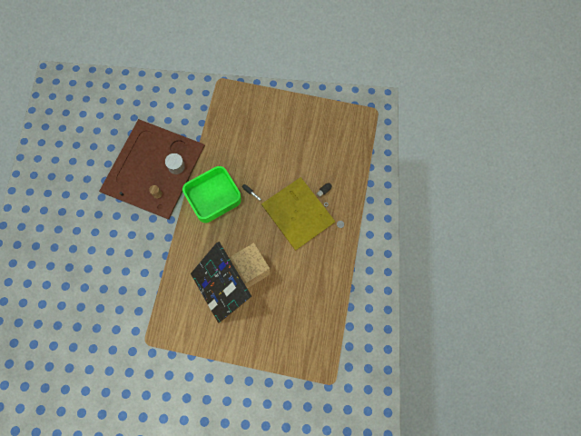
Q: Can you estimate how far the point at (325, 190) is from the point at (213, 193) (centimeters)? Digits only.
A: 26.7
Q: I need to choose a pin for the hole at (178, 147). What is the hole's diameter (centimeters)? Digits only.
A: 4.1
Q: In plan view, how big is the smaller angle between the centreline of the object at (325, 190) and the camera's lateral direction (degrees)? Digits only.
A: 41
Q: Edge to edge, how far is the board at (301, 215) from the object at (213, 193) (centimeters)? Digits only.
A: 4.9
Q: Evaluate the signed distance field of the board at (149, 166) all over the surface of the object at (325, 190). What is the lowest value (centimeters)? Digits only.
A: 29.9
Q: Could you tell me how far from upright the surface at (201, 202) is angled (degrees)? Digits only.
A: 90
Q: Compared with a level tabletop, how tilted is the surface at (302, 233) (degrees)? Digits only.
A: 0
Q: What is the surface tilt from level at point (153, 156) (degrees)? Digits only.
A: 0
